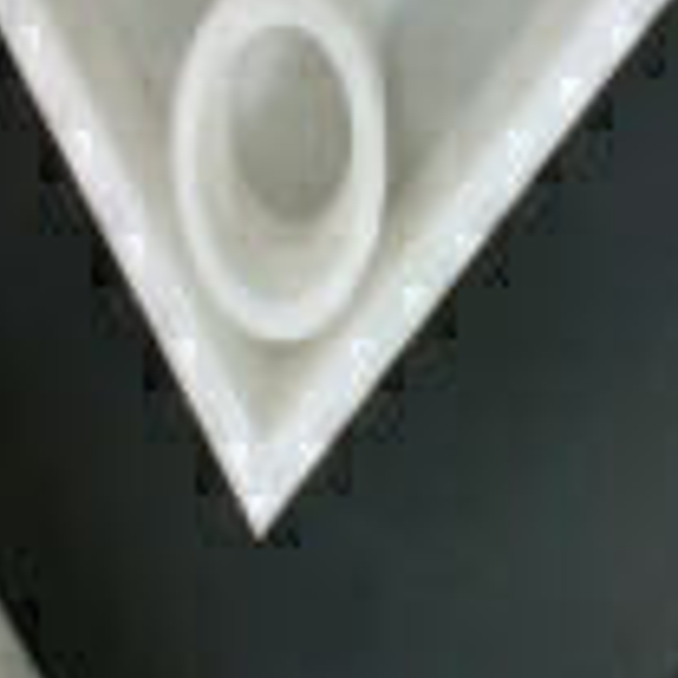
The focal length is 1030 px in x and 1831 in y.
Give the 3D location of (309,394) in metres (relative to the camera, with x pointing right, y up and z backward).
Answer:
(-0.004, -0.005, -0.157)

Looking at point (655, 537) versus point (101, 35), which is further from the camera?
point (655, 537)

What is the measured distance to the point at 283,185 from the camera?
188 mm

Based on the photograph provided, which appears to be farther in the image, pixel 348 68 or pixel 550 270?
pixel 550 270

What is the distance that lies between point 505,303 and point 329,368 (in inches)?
1.85

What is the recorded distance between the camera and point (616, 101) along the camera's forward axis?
184mm

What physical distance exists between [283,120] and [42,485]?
6.0 cm

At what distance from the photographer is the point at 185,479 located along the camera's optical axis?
19.8 cm

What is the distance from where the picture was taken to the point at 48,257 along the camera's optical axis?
0.191 meters

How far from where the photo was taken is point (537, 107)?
0.502 ft

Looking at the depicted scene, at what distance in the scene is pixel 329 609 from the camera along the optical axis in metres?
0.202

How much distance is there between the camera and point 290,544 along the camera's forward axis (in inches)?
7.86

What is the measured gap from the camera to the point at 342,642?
7.98 inches

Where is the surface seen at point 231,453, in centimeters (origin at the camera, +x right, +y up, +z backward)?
(-1.6, -1.0, -15.8)

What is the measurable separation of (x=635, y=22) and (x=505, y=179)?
23 millimetres

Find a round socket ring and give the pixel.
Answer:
(283, 133)

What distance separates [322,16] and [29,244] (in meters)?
0.066

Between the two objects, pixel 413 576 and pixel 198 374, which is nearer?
pixel 198 374
